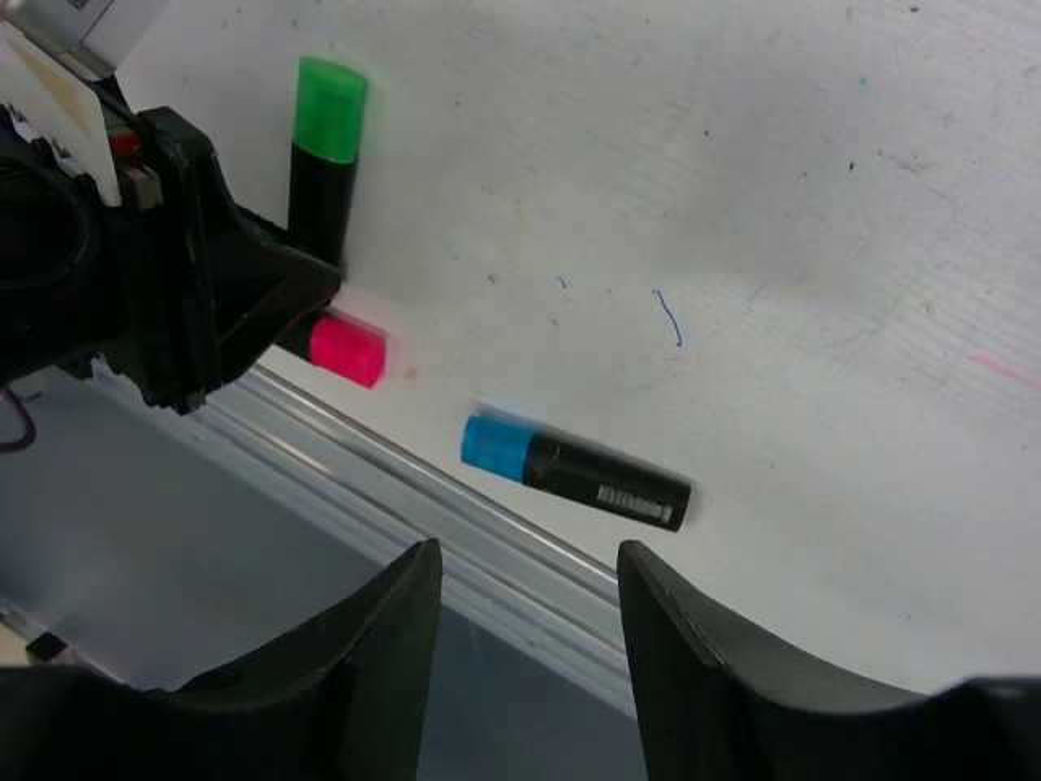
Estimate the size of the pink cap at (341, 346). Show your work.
Actual size ≈ 3.8 cm
Endpoints: (311, 333), (383, 366)
Size in pixels = sqrt((383 - 311)^2 + (366 - 333)^2) = 79 px
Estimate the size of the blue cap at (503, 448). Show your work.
Actual size ≈ 3.1 cm
Endpoints: (464, 436), (526, 455)
Size in pixels = sqrt((526 - 464)^2 + (455 - 436)^2) = 65 px
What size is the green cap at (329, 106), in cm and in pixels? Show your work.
Actual size ≈ 3.5 cm
Endpoints: (325, 157), (334, 63)
Size in pixels = sqrt((334 - 325)^2 + (157 - 63)^2) = 94 px
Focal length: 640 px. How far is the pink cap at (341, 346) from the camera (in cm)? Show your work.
Distance = focal length * actual size / size in pixels = 640 * 3.8 / 79 = 30.8 cm
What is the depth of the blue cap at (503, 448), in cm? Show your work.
Distance = focal length * actual size / size in pixels = 640 * 3.1 / 65 = 30.5 cm
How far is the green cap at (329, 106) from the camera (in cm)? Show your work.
Distance = focal length * actual size / size in pixels = 640 * 3.5 / 94 = 23.8 cm
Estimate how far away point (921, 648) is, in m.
0.27
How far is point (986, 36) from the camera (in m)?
0.17
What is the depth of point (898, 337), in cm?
21.7
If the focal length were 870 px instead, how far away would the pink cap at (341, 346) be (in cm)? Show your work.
Distance = focal length * actual size / size in pixels = 870 * 3.8 / 79 = 41.8 cm
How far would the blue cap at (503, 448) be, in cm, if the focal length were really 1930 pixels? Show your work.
Distance = focal length * actual size / size in pixels = 1930 * 3.1 / 65 = 92.0 cm
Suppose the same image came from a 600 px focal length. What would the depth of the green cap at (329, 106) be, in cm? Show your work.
Distance = focal length * actual size / size in pixels = 600 * 3.5 / 94 = 22.3 cm
